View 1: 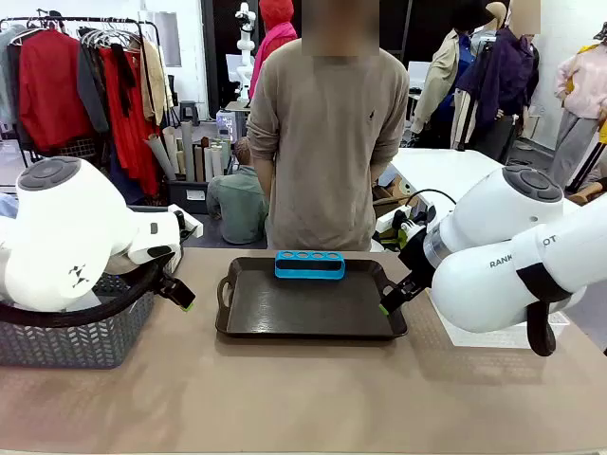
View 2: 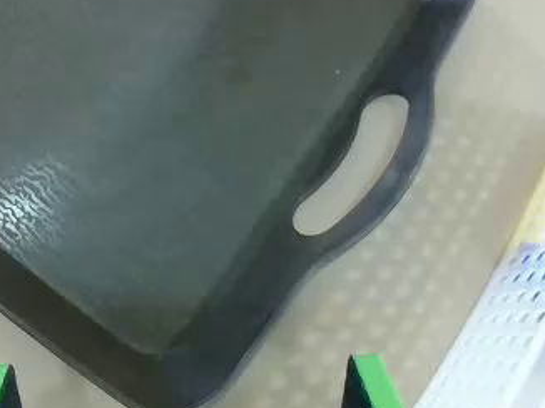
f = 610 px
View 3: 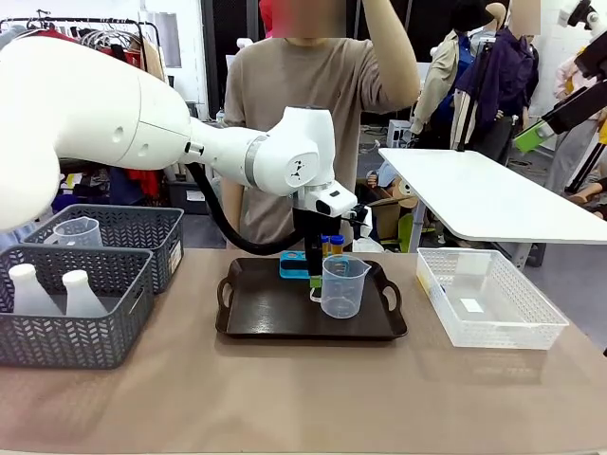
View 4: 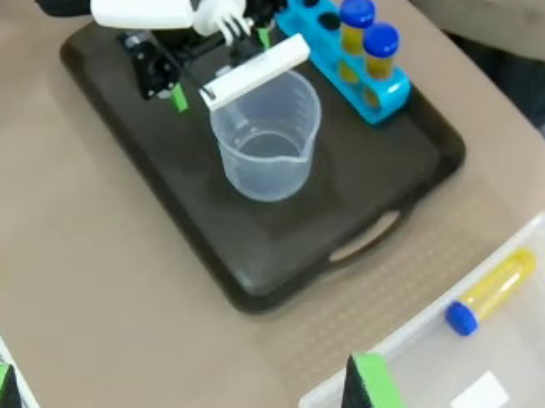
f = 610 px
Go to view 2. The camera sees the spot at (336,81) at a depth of 11.6 inches.
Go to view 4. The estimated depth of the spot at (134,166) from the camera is 25.0 inches.
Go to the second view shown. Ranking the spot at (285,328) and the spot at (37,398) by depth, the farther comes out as the spot at (285,328).
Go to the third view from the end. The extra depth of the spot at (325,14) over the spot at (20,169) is 2.3 inches.
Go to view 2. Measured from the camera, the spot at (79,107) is 10.0 inches away.
